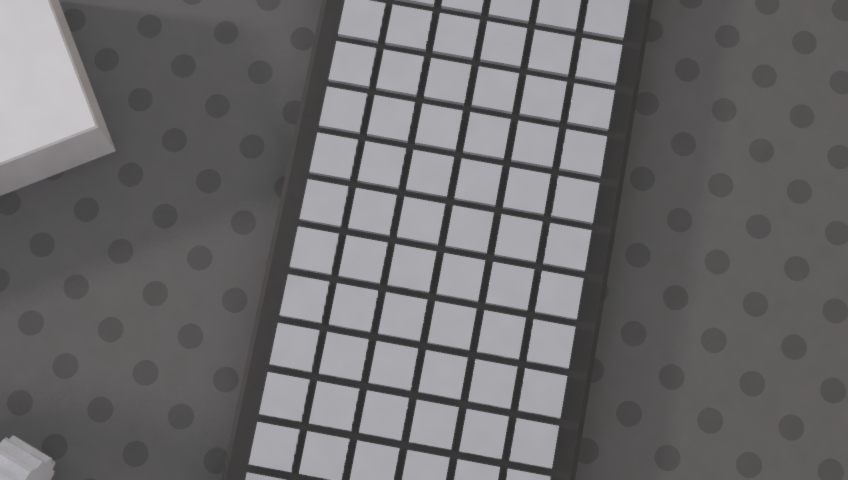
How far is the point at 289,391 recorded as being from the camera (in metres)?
0.57

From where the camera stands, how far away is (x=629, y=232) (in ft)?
1.97

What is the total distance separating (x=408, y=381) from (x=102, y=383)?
0.12 metres

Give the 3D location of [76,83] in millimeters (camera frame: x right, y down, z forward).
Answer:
(-132, -59, 576)

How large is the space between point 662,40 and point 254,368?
0.21 metres

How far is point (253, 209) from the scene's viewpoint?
0.60 metres

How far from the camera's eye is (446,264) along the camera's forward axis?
1.902ft

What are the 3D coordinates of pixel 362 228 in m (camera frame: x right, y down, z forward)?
(-0.024, -0.004, 0.582)

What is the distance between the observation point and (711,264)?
23.51 inches

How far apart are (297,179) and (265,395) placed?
8.5 centimetres

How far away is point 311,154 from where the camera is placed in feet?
1.94

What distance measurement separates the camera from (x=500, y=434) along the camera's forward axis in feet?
1.86

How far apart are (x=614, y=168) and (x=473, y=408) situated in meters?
0.11

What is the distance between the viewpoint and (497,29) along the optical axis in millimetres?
599

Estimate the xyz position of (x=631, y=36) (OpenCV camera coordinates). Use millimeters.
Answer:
(82, -81, 602)

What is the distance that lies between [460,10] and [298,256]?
11.8 cm

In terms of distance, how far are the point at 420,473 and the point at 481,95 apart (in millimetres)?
148

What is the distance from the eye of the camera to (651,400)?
58.6 centimetres
